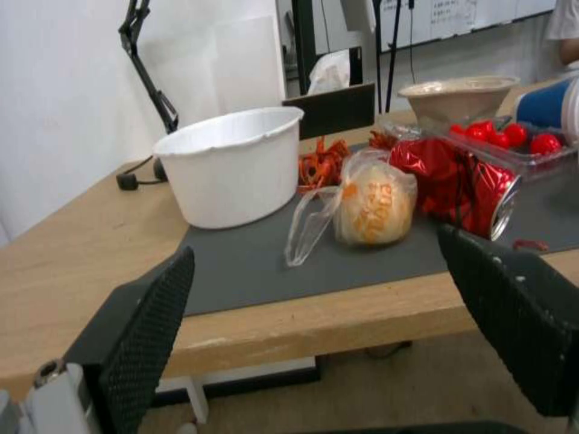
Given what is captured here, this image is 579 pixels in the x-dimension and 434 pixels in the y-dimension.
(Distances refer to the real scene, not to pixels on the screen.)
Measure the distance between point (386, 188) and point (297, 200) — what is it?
16.4 centimetres

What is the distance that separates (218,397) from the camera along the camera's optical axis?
1.110m

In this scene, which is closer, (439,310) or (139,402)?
(139,402)

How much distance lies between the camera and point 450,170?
0.293m

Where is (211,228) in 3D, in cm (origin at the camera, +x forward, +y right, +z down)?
(39.1, -10.3, 0.7)

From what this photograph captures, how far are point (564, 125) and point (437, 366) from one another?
0.859 m

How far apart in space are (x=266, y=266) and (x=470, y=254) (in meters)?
0.229

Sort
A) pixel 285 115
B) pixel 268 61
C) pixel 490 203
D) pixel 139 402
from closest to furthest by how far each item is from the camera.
pixel 139 402 → pixel 490 203 → pixel 285 115 → pixel 268 61

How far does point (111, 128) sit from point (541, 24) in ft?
11.056

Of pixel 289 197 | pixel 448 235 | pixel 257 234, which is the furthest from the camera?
pixel 289 197

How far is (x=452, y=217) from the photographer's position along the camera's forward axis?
0.292 metres

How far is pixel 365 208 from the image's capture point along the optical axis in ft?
0.926

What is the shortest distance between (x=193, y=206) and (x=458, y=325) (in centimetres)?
31.1

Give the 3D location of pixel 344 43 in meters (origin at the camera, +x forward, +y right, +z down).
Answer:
(2.447, 0.465, -1.121)

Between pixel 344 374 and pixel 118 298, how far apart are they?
1.124 metres

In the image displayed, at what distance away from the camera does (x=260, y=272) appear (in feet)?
0.986

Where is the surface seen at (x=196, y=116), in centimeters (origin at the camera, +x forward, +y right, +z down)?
(80.1, -25.5, -21.7)

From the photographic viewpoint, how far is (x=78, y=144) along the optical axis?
0.821 meters

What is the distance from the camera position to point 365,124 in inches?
28.46

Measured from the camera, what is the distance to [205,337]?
24.0 centimetres

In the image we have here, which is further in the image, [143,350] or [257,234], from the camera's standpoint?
[257,234]

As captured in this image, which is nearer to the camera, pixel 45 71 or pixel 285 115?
pixel 285 115

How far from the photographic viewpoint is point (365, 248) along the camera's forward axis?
0.983ft
